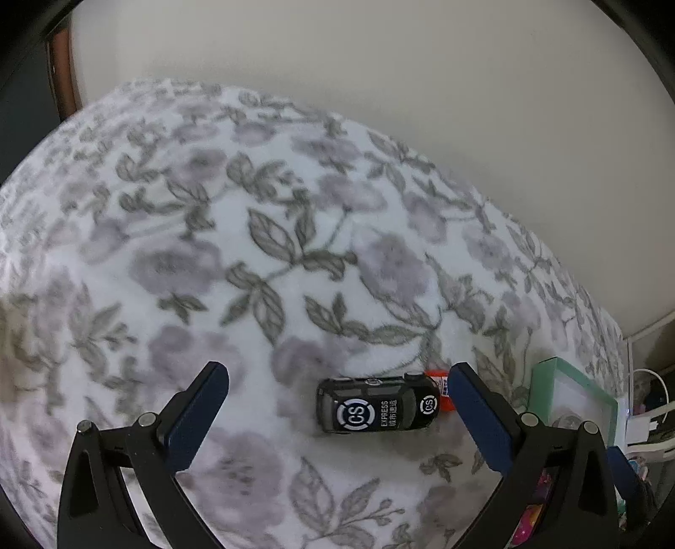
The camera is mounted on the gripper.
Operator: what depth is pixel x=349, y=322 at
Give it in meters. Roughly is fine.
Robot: About 0.18 meters.
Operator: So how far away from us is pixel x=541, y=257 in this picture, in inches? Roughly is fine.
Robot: About 11 inches.
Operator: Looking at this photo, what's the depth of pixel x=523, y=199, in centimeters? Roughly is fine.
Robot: About 28 centimeters.
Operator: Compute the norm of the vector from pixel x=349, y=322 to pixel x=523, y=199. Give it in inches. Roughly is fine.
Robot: About 12 inches.
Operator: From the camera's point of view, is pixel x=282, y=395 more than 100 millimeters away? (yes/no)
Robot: Yes.
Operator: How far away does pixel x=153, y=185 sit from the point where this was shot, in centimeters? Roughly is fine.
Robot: About 19 centimeters.
